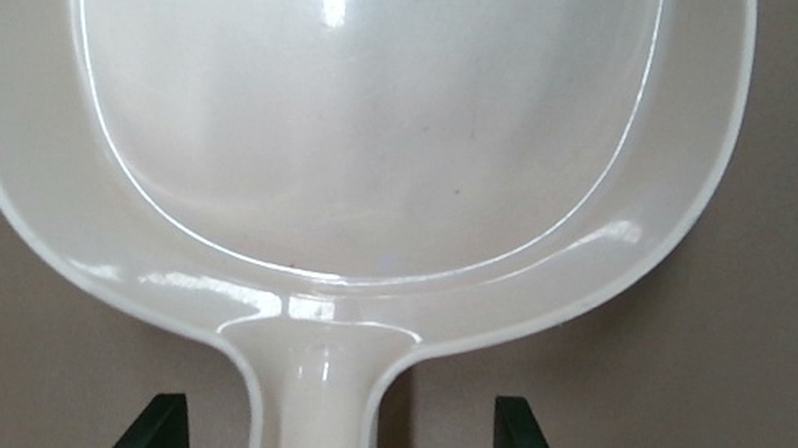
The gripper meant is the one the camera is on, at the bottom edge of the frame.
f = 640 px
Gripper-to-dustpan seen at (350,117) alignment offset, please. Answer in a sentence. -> Move 0.0 cm right and 8.6 cm up.
